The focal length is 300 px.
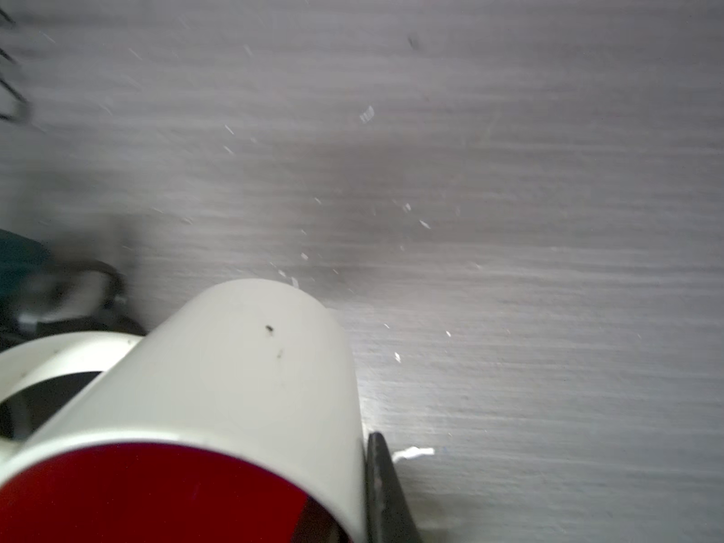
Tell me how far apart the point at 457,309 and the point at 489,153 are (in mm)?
111

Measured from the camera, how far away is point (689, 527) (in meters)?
0.228

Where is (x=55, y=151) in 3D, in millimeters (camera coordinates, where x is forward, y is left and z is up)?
(232, 236, 86)

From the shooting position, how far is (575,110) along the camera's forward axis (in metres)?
0.223

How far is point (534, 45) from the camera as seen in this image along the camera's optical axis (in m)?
0.223

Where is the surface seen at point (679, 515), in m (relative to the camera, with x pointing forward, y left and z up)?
(0.228, -0.237, -0.169)

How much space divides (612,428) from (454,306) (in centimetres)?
14.5

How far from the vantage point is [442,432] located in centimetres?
23.3

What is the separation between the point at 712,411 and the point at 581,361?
100mm

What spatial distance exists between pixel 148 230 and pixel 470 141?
253mm

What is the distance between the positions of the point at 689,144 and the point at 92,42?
44.6 cm

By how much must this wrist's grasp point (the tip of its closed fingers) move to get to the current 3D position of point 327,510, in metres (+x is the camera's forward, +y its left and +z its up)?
(-0.039, 0.006, 0.010)

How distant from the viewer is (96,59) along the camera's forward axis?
0.754 ft

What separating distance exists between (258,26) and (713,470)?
1.501ft

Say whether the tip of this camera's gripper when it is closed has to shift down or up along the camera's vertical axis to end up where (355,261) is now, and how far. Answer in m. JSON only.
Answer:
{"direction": "up", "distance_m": 0.058}

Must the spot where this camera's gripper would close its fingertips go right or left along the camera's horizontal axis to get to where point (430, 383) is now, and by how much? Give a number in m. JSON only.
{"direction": "right", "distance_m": 0.053}

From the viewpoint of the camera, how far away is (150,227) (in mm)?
234

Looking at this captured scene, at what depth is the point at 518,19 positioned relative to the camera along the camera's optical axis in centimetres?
22.3

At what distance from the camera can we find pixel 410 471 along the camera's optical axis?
0.235m

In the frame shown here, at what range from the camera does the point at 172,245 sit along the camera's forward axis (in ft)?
0.768

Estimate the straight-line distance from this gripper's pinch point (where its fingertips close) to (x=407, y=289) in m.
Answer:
0.146

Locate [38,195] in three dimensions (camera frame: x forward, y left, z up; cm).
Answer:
(23.3, 25.1, 5.5)
